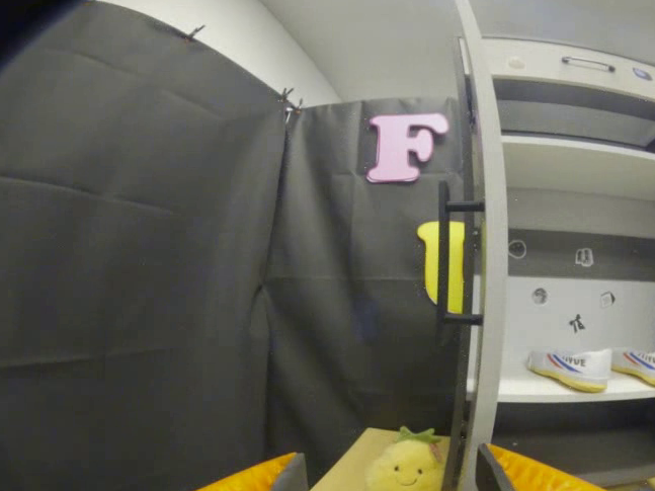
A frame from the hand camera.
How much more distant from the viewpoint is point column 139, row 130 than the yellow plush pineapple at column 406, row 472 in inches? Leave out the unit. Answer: 7.7
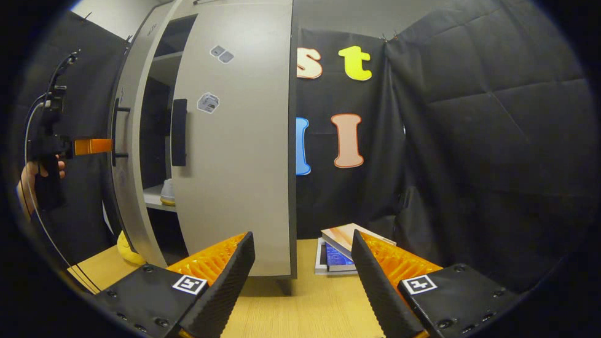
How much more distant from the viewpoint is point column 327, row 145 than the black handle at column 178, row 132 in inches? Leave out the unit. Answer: 26.0
